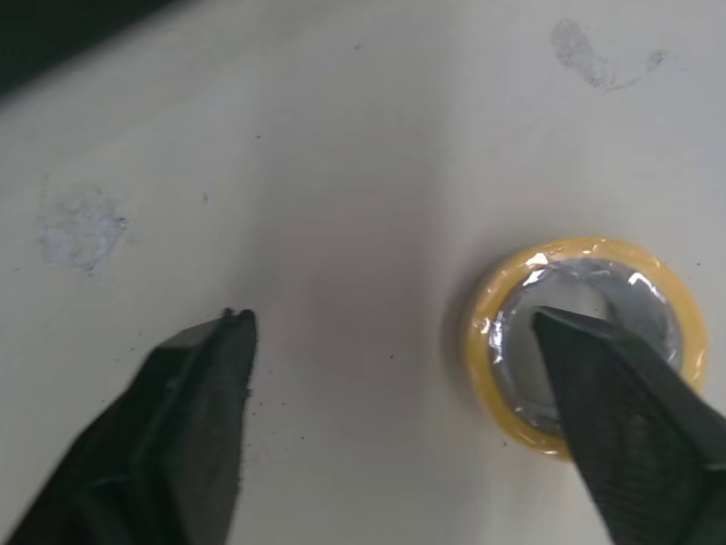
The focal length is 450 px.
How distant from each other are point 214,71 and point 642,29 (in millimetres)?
107

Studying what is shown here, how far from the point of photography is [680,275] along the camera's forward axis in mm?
105

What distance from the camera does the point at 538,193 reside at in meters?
0.11

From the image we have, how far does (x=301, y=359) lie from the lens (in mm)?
107

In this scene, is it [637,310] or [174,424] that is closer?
[174,424]

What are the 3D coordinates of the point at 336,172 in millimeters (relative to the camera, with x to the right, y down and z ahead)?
(-7, -25, 110)

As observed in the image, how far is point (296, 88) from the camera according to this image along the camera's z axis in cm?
11.1

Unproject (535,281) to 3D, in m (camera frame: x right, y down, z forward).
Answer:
(0.037, 0.002, 0.097)

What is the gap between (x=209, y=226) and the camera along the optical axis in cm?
11.1

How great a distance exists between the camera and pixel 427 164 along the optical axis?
0.359 ft

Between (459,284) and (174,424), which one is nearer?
(174,424)

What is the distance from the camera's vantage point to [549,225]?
108 millimetres

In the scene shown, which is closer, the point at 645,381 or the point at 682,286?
the point at 645,381

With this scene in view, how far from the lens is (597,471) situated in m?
0.08

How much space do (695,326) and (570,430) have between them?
0.04 m

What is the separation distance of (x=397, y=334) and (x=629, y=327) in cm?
5.2

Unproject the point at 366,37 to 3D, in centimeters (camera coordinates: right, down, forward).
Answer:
(0.1, -5.9, 11.0)

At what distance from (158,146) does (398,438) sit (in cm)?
9.3

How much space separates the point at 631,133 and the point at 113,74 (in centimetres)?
13.1

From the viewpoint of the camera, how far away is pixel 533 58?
110 millimetres

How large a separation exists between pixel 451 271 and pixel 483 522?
6.0 centimetres
